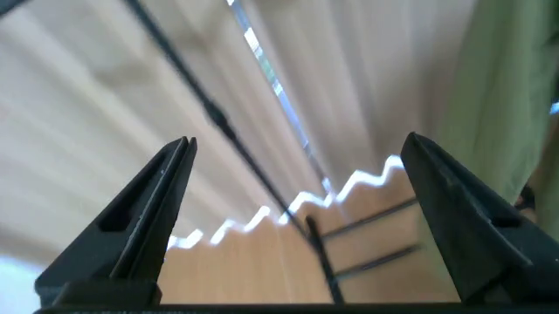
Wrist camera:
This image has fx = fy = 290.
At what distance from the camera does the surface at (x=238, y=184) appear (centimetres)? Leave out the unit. 103.8
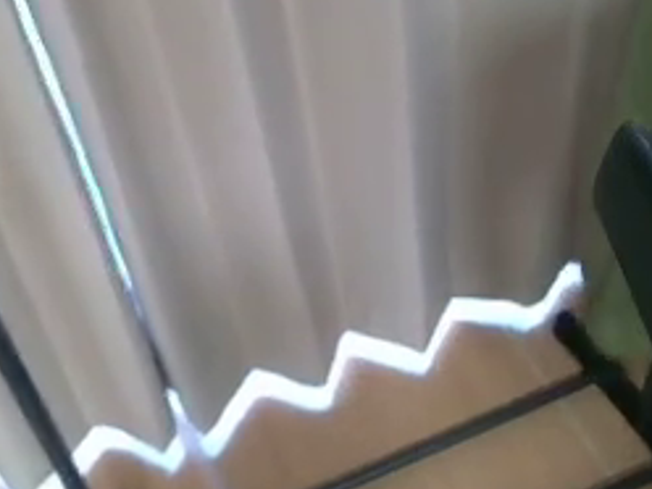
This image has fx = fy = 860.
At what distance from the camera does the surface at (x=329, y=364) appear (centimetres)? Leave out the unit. 127.4
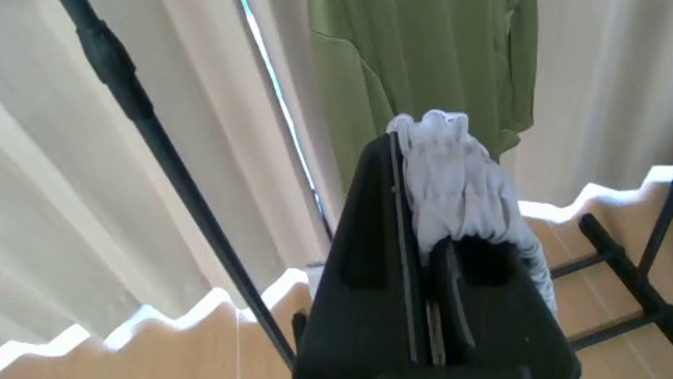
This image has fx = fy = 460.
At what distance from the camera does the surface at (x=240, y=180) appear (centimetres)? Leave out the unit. 85.5
